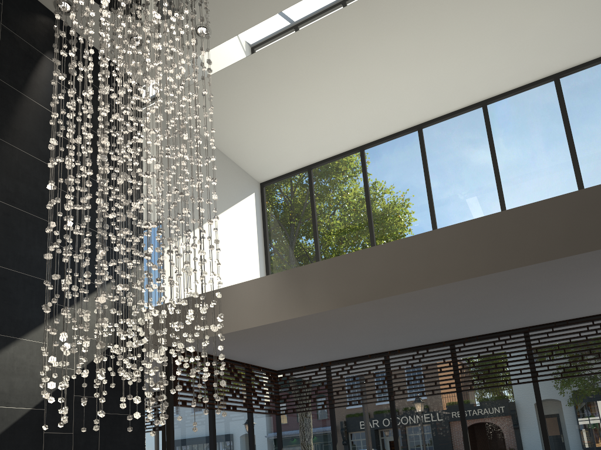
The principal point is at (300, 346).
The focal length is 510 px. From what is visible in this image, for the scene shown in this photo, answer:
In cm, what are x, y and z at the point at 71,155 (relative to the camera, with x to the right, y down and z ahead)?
(-165, -138, 366)

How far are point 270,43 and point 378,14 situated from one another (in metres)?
1.18

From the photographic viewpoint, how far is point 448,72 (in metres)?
6.17

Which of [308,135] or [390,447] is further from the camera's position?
[308,135]

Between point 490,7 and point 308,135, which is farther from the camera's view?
point 308,135

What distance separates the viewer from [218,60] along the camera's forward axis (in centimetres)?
570

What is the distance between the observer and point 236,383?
666 centimetres

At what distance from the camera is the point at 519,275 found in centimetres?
412

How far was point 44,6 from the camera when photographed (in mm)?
4889

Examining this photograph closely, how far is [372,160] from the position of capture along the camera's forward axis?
7372 millimetres

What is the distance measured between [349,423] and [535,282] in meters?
3.28

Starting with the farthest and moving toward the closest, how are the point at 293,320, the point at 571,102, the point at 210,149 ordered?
1. the point at 210,149
2. the point at 571,102
3. the point at 293,320

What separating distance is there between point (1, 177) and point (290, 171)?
4.67m

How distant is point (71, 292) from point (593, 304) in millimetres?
5112

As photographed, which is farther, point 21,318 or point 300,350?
point 300,350

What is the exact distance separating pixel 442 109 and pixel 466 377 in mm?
3640

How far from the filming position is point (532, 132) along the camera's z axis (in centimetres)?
636

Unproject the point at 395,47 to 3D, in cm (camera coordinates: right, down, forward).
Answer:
(108, -338, 573)

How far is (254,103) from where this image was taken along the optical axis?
6427mm

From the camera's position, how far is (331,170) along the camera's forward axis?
7674 mm

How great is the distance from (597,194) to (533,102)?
3376 millimetres

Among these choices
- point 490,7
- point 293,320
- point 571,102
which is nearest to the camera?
point 293,320

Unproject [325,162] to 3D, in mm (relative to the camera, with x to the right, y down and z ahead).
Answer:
(381, -2817, 7720)
